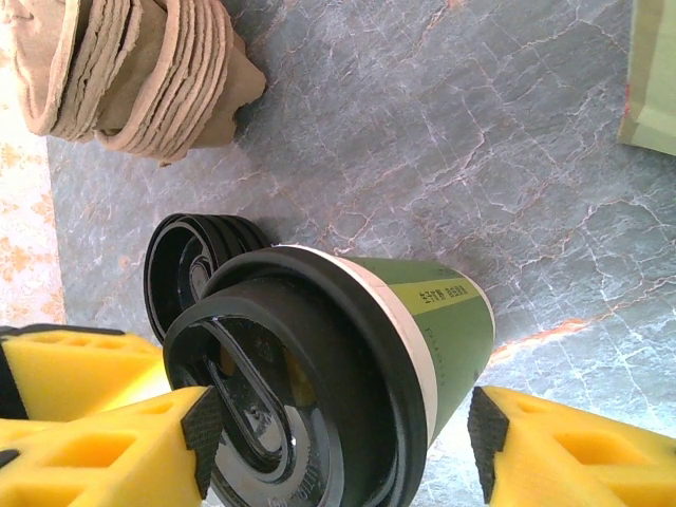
Comparing the spot at pixel (187,198) with the spot at pixel (346,35), the nearer to the camera is the spot at pixel (346,35).
Comparing the spot at pixel (380,137) with the spot at pixel (154,488), the nearer to the camera is the spot at pixel (154,488).
Comparing the spot at pixel (555,133) with the spot at pixel (400,51), the nearer to the camera is the spot at pixel (555,133).
The picture puts the spot at pixel (545,136) at a depth of 0.181 meters.
A straight line from the spot at pixel (187,198) to the spot at pixel (154,488) would be 0.308 meters long.
The spot at pixel (555,133) lies at a distance from the spot at pixel (400,51) of about 0.093 meters.
